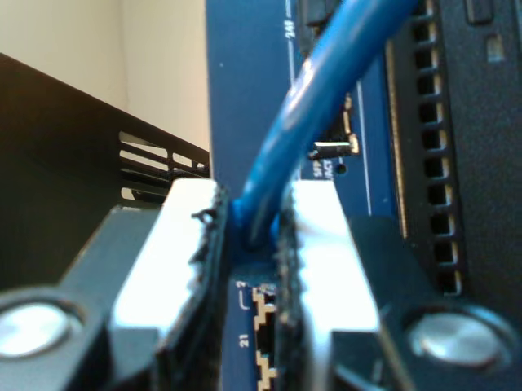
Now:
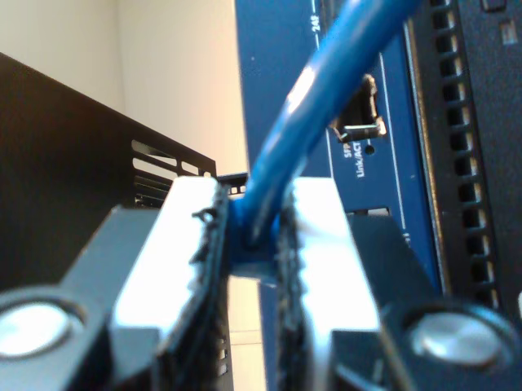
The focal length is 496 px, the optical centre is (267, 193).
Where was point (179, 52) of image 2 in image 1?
[182, 37]
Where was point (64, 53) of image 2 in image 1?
[67, 34]
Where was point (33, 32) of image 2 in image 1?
[36, 12]
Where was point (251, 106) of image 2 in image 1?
[218, 115]
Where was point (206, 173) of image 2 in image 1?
[200, 166]
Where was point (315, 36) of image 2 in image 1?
[288, 42]
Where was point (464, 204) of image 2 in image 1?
[436, 236]
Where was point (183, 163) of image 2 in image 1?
[174, 154]
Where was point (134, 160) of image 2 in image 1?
[122, 151]
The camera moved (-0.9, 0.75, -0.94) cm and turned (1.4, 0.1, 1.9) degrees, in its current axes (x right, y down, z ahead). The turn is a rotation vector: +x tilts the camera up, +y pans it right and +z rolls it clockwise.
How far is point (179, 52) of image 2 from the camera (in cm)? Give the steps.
In image 1: (182, 37)
Lens distortion: small
Corrected for the turn = (182, 37) rotated by (-1.4, -0.1, -1.9) degrees = (177, 53)
Shift in x = 177 - 179 = -2 px, too small to triangulate
Depth ~ 311.9 cm
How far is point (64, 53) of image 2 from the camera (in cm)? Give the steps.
In image 1: (67, 34)
Lens distortion: small
Corrected for the turn = (67, 34) rotated by (-1.4, -0.1, -1.9) degrees = (63, 54)
Shift in x = 63 - 64 = -1 px, too small to triangulate
Depth ~ 274.3 cm
